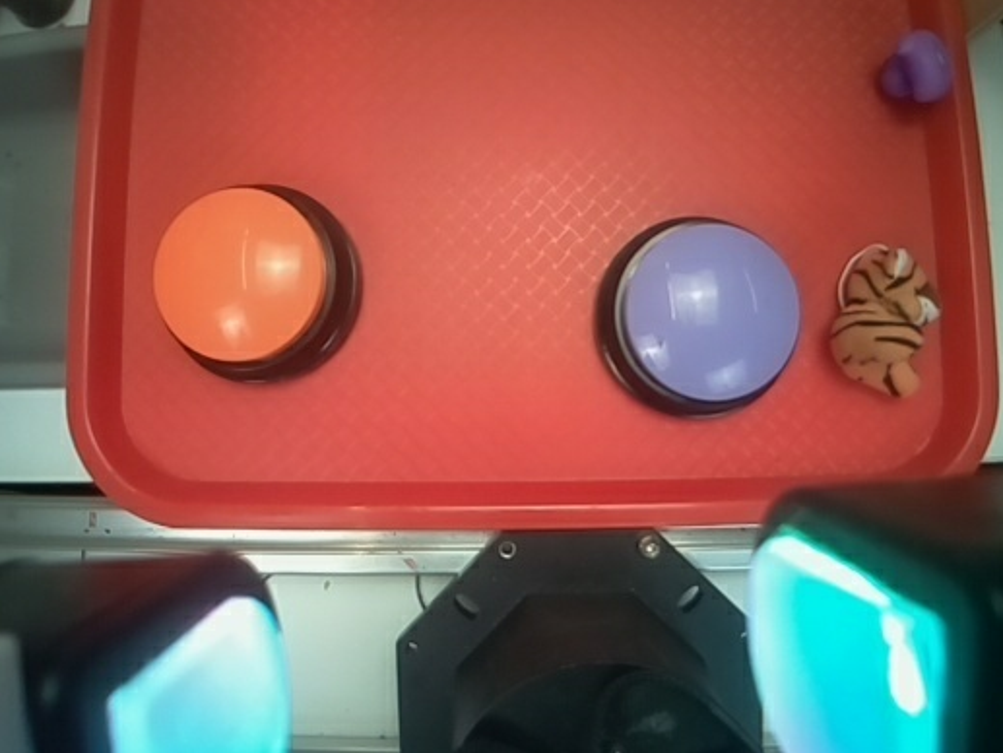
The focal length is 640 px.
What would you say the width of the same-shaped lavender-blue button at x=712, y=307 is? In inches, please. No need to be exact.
Maybe 3 in.

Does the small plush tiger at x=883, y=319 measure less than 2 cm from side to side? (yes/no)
no

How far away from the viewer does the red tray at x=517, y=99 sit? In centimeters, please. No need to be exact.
30 cm, roughly.

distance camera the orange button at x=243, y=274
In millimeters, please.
248 mm, roughly.

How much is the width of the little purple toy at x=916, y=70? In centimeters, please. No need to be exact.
It measures about 3 cm.

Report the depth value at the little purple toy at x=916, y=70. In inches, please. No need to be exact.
The camera is 11 in from the little purple toy at x=916, y=70.

